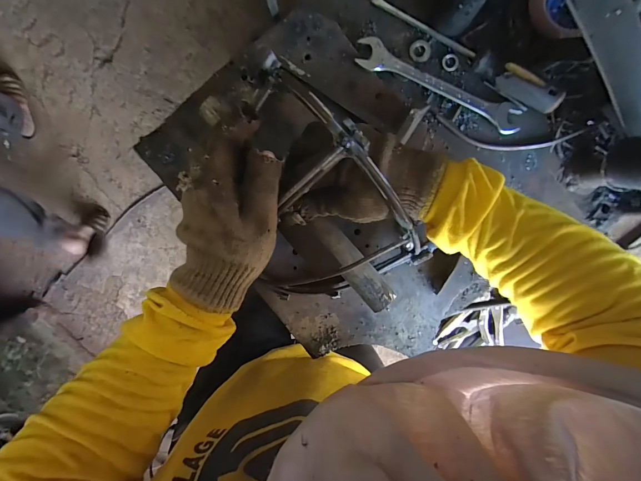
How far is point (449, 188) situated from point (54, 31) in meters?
1.569

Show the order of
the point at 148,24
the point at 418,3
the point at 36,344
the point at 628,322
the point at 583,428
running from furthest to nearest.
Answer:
1. the point at 36,344
2. the point at 148,24
3. the point at 418,3
4. the point at 628,322
5. the point at 583,428

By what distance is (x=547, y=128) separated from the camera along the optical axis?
0.387m

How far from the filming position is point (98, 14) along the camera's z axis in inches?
45.41

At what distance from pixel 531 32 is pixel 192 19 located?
47.00 inches

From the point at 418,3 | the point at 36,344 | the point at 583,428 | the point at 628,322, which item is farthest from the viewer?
the point at 36,344

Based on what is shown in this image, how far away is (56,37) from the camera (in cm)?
115.5

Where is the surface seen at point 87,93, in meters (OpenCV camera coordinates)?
(-0.887, -0.561, 1.200)

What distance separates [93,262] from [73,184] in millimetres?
324

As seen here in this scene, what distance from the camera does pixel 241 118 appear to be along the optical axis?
262mm

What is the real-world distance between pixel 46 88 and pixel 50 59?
0.114 meters

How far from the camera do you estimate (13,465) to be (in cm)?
20.3

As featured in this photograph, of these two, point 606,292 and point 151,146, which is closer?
point 606,292

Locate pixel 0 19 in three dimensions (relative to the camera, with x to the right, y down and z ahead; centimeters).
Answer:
(-115.3, -79.8, 113.7)

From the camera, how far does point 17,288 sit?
132.0 cm

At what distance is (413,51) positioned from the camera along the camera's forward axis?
0.382m

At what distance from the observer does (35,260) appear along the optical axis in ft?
4.255

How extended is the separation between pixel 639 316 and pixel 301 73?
0.374m

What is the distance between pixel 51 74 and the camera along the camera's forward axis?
1.180 m

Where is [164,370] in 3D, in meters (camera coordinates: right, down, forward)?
(-0.124, 0.103, 0.250)

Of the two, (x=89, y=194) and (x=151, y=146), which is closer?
(x=151, y=146)

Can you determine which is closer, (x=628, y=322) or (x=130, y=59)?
(x=628, y=322)

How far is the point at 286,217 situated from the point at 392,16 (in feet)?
0.956
